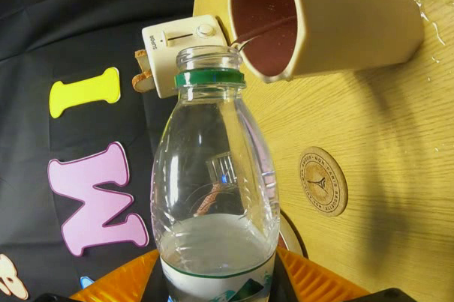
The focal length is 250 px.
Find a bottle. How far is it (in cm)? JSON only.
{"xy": [214, 207], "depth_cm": 10.0}
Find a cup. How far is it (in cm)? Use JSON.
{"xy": [331, 18], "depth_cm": 7.7}
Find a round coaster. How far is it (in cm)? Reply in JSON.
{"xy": [321, 173], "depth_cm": 29.1}
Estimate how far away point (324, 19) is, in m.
0.08
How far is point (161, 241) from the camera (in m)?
0.11
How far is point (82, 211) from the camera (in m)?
0.63
